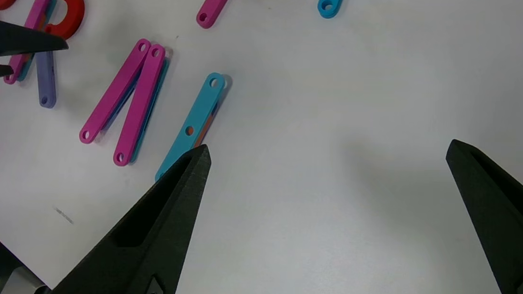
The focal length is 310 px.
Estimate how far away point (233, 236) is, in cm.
27.2
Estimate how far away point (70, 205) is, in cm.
33.9
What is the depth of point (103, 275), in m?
0.07
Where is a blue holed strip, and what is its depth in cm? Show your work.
Pixel: (166, 62)
Edge pixels: (131, 163), (168, 58)
Apparent size = √((168 - 131)² + (163 - 58)²) = 111 px
Real size ≈ 11.5 cm
Distance = focal length · real size / apparent size = 310 · 11.5 / 111 = 32.1 cm
